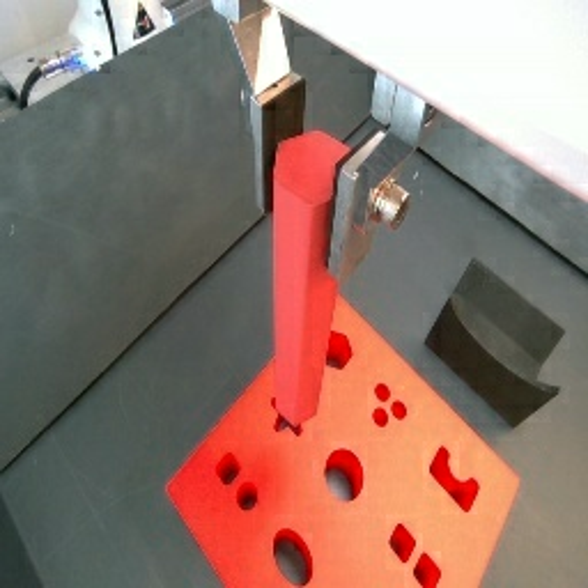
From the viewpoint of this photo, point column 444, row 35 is 3 inches away.
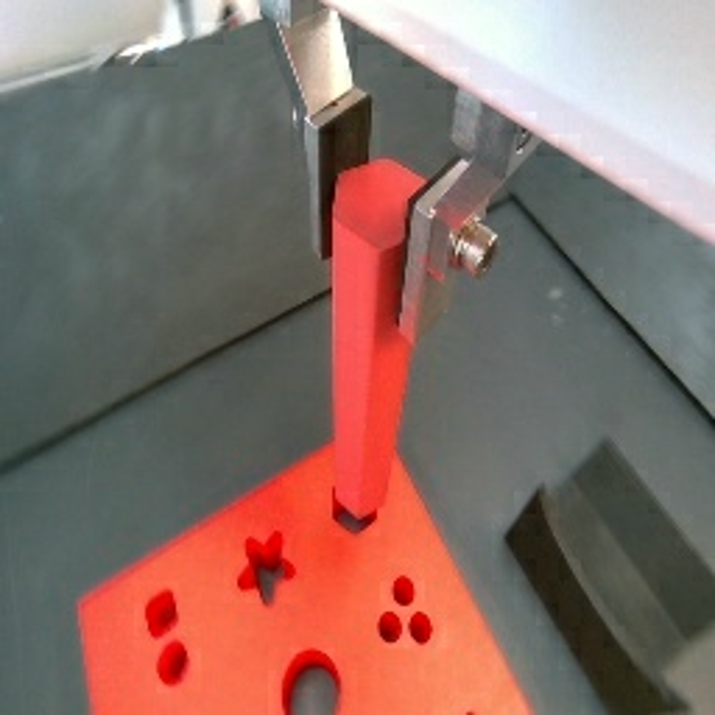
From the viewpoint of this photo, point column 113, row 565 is 14 inches away.
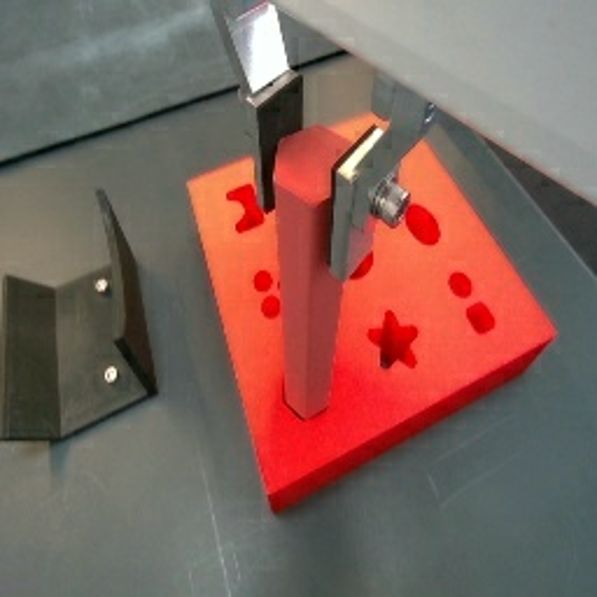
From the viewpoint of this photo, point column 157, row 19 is 18 inches away.
